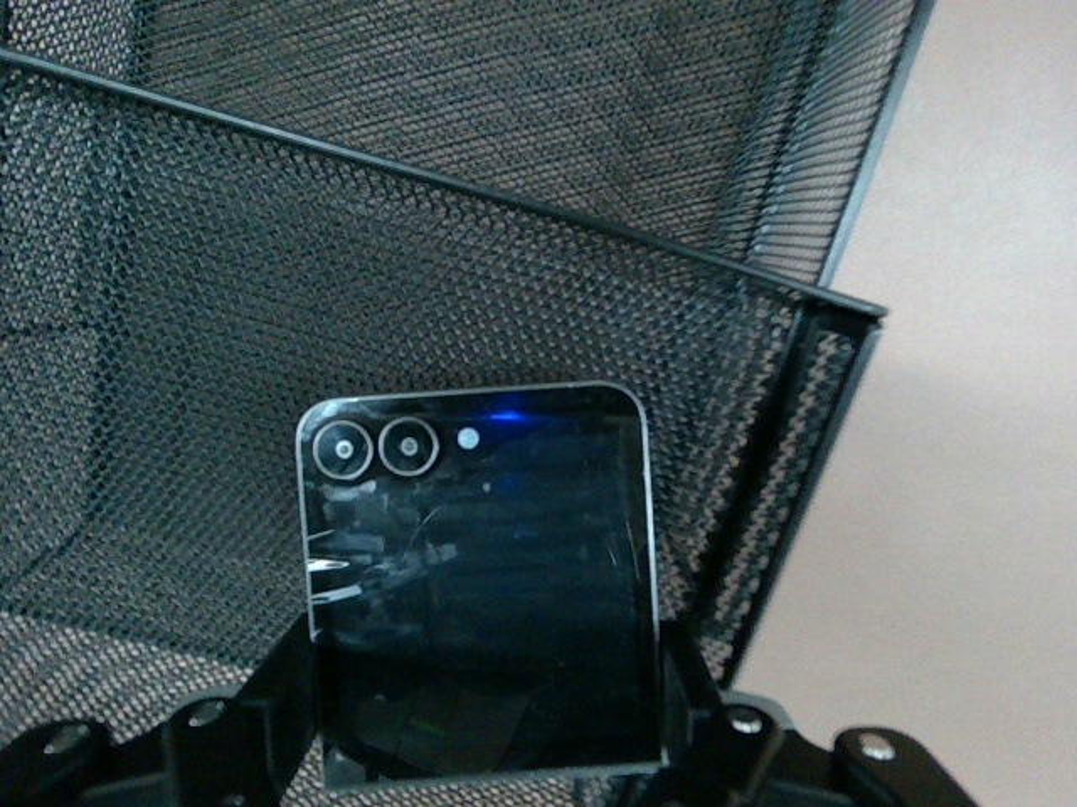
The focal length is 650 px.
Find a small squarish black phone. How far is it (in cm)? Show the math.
Pixel: (480, 580)
Endpoints: (309, 596), (655, 574)
Size in the image = sqrt((655 - 309)^2 + (596 - 574)^2) = 347 px
True size ≈ 7.5 cm
Distance from the camera = focal length * true size / size in the image = 650 * 7.5 / 347 = 14.0 cm
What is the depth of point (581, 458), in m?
0.141
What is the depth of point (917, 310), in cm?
27.5
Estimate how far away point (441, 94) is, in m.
0.252
